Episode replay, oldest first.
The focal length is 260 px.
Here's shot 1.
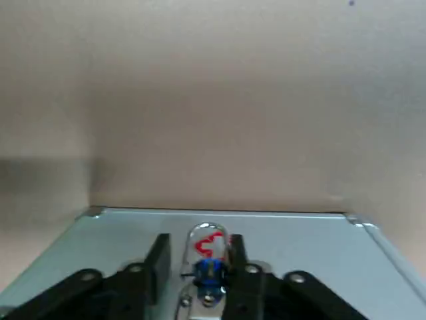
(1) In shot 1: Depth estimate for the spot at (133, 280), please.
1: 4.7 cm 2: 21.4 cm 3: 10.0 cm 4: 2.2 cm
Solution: 3
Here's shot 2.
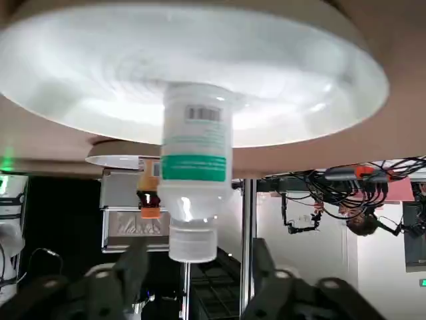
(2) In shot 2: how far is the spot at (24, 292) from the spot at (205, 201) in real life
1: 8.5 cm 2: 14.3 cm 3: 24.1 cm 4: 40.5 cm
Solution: 1
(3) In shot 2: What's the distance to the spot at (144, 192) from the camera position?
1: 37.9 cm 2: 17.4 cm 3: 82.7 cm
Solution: 1
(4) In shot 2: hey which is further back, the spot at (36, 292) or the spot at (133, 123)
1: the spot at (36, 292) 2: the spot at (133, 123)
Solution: 2
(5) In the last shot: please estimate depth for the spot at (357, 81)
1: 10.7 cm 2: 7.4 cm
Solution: 1
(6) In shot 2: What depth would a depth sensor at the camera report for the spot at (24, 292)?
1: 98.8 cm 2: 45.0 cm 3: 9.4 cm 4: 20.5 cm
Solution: 3
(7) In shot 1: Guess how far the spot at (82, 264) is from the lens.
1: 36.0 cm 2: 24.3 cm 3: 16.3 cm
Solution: 3
